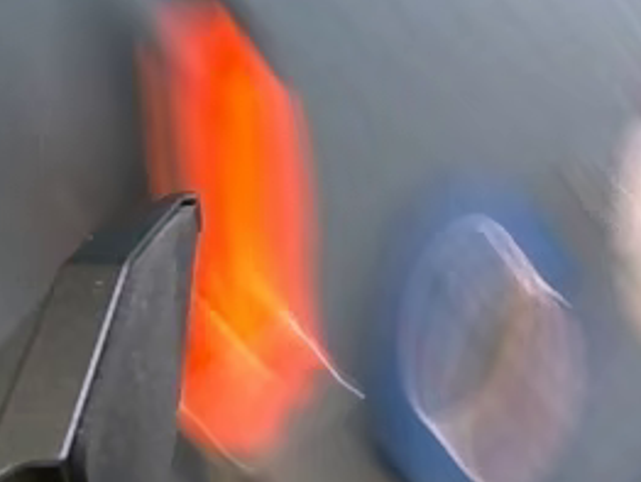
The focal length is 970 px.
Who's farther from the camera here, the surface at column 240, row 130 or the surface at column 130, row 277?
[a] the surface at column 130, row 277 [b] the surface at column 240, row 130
b
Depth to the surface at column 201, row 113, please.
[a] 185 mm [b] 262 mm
b
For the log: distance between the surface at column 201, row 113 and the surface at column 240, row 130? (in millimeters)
11 mm.
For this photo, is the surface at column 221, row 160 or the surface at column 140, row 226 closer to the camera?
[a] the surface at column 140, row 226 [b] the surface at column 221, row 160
a
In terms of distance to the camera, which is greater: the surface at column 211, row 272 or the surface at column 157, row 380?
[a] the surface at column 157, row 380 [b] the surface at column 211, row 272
b
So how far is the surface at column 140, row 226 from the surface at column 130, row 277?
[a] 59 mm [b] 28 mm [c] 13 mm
c
